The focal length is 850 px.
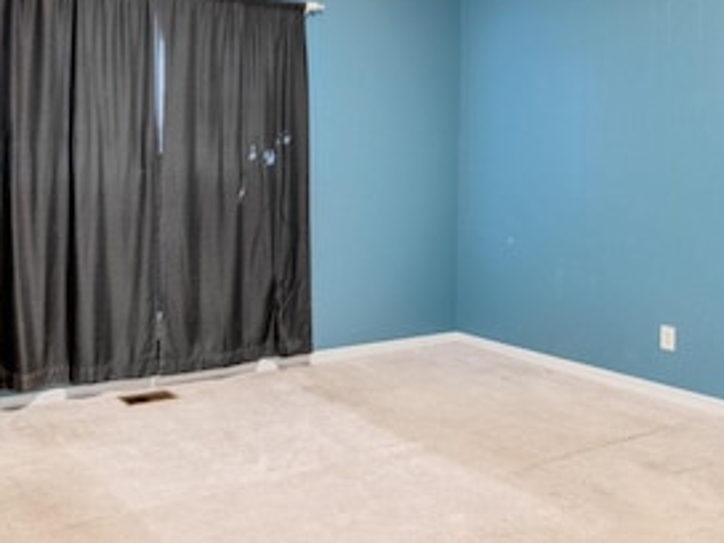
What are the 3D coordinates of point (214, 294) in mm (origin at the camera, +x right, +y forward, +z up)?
(-807, 4636, -110)

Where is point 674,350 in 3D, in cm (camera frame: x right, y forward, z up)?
(158, 446, -38)

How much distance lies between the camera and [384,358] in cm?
526

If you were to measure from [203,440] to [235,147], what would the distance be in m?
1.65

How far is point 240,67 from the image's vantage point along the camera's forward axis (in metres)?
4.55

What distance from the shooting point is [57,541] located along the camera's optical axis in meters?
2.77

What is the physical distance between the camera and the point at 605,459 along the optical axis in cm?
362

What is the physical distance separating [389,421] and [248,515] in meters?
1.17

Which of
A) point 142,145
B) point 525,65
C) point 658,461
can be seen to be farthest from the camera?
point 525,65

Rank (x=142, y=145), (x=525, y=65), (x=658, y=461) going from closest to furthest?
1. (x=658, y=461)
2. (x=142, y=145)
3. (x=525, y=65)

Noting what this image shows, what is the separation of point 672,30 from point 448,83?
61.9 inches

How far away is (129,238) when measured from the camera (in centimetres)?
427

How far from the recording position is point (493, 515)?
3.05m

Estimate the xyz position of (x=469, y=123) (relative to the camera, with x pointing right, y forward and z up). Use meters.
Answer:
(0.70, 5.50, 0.97)

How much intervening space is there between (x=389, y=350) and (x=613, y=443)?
1850 millimetres

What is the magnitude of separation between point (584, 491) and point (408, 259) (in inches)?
95.1

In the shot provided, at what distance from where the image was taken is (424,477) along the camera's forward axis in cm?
337

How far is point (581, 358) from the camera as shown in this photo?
4933 mm

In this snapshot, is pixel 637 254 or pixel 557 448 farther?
pixel 637 254

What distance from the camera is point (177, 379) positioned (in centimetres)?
459

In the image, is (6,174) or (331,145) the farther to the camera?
(331,145)

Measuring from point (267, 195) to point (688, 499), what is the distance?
2.60 m
